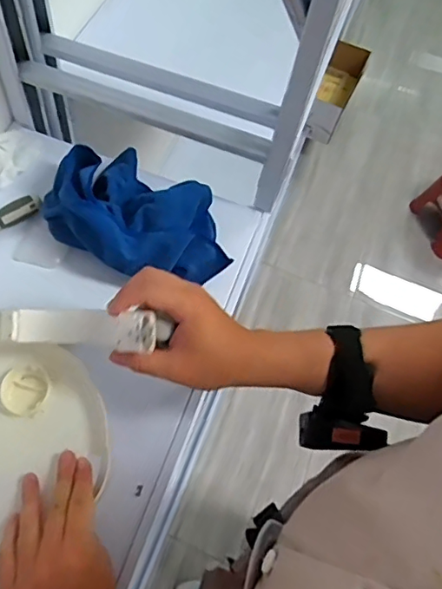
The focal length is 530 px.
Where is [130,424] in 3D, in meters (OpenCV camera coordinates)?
(-0.099, 0.135, 0.596)

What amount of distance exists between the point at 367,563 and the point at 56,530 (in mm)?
270

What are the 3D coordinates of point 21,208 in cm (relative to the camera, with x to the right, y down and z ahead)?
(-26.0, -11.2, 66.4)

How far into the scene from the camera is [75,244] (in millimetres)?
648

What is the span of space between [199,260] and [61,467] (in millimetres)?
272

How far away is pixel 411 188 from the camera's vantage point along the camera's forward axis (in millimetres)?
2117

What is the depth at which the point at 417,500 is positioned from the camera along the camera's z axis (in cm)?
31.7

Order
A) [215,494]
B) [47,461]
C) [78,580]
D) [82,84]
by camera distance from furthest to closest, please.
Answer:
[215,494], [82,84], [47,461], [78,580]

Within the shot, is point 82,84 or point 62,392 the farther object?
point 82,84

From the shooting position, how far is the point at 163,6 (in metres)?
0.599

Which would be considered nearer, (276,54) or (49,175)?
(276,54)

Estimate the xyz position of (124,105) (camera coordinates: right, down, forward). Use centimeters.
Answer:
(-12.6, -24.8, 66.1)

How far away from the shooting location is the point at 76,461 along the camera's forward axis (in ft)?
1.701

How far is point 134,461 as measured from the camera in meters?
0.583

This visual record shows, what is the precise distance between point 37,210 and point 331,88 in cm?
161.9

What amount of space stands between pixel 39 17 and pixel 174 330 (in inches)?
19.05

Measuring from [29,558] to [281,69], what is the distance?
1.830ft

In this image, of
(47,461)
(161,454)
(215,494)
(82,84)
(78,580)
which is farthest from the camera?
(215,494)

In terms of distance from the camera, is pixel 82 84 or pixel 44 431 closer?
pixel 44 431

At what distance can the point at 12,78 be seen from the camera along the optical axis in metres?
0.679

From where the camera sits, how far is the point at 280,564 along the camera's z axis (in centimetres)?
39.0

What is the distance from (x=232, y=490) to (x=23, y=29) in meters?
1.381

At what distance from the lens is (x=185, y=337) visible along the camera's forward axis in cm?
46.9
